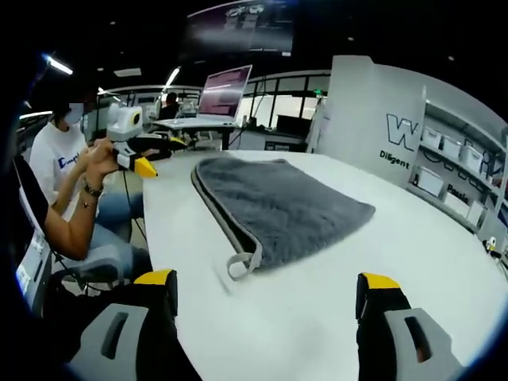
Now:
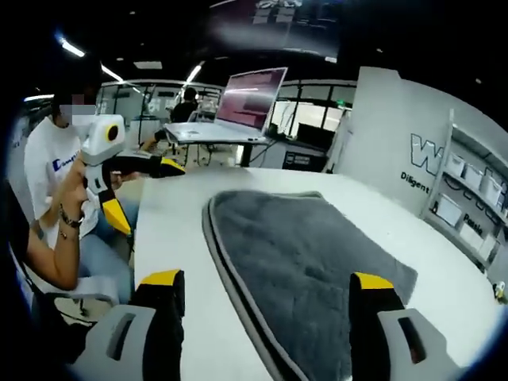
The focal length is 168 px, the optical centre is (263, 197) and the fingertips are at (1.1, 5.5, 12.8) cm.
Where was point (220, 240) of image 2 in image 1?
[206, 186]
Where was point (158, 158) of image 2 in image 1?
[167, 137]
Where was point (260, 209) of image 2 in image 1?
[237, 170]
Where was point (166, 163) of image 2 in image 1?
[174, 140]
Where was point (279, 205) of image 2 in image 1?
[252, 167]
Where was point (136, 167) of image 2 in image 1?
[151, 144]
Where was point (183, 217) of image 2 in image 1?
[178, 177]
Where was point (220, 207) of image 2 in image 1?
[204, 167]
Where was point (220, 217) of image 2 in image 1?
[204, 173]
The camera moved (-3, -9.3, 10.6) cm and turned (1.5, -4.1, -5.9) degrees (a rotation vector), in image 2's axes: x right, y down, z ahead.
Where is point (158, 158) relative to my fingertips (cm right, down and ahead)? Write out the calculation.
In image 1: (167, 137)
Lens distortion: too large to triangulate
Depth ≈ 24.5 cm
Right of the camera ≈ -18.3 cm
Down from the camera ≈ -6.9 cm
From the fingertips = (right, down, depth) - fingertips = (-18.3, -6.9, 24.5) - (1.1, 5.5, 12.8) = (-19.4, -12.4, 11.7) cm
If I closed now, would that point be between the fingertips? no
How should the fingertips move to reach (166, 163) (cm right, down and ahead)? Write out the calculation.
In image 1: (174, 140)
Lens distortion: too large to triangulate
Depth ≈ 24.8 cm
Right of the camera ≈ -16.6 cm
Down from the camera ≈ -5.8 cm
From the fingertips = (right, down, depth) - fingertips = (-16.6, -5.8, 24.8) - (1.1, 5.5, 12.8) = (-17.7, -11.3, 12.0) cm
If I closed now, would that point be between the fingertips? no
